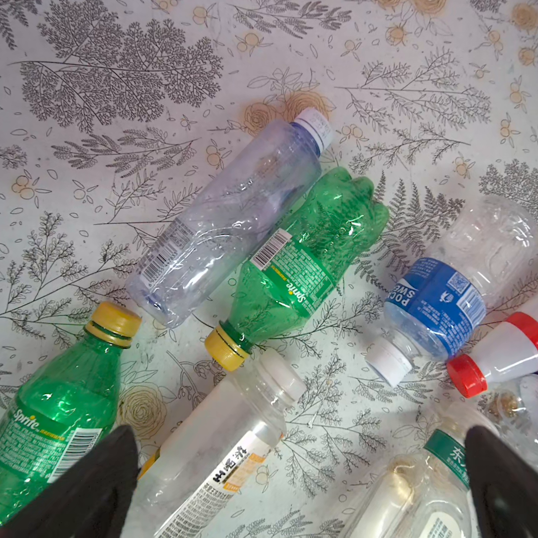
Between the red cap at (x=466, y=376) and the green Sprite bottle at (x=295, y=269), which would max() with key set to pixel x return, the red cap at (x=466, y=376) or the green Sprite bottle at (x=295, y=269)?
Answer: The red cap.
Which side of the red cap at (x=466, y=376) do I nudge, left or right, so it ends up closer to the middle of the image?
Answer: Right.
